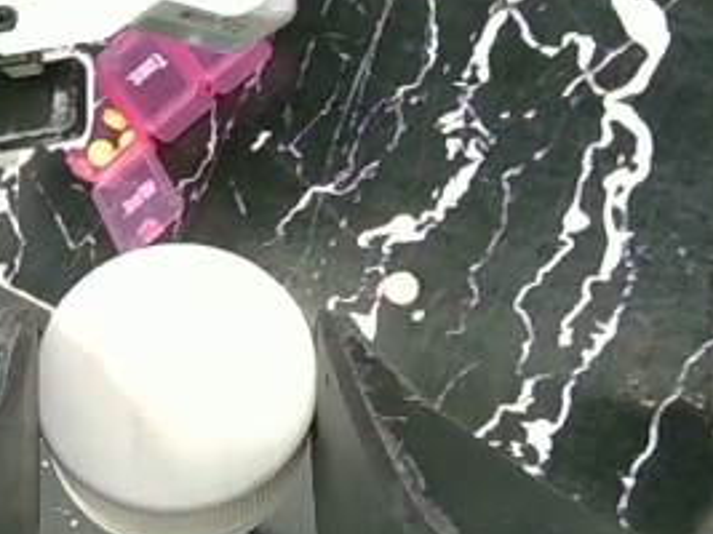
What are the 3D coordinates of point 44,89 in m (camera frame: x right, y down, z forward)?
(-0.082, -0.047, 0.266)

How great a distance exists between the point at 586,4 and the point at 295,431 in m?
0.27

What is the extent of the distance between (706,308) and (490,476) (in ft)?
0.86

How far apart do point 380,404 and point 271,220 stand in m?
0.27

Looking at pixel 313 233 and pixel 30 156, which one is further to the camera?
pixel 30 156

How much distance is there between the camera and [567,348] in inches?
13.71

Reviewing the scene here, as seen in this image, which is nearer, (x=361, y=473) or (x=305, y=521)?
(x=361, y=473)

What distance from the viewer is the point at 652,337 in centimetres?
34.3

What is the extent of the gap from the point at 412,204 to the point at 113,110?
0.378 feet

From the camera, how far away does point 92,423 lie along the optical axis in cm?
13.2

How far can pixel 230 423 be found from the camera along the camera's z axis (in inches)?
5.26

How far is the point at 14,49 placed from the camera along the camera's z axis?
248 mm

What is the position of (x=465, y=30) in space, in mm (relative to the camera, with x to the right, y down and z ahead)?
(38, -83, 371)

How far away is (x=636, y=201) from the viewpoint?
0.35 meters

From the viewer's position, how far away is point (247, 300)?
0.14 m

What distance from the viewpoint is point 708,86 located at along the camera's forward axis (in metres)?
0.35

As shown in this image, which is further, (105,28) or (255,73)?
(255,73)

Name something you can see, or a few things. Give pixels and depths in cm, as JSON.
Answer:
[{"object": "single white cap", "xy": [180, 409], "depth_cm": 13.4}]
